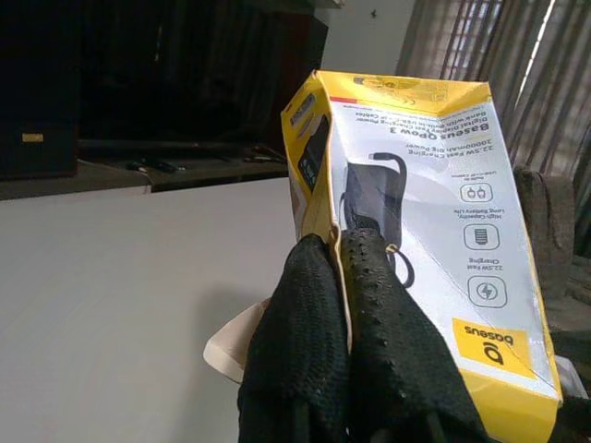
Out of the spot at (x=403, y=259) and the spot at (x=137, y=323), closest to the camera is the spot at (x=403, y=259).
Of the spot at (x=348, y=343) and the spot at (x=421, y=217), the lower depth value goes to the spot at (x=348, y=343).
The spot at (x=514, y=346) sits 4.0 in from the camera.
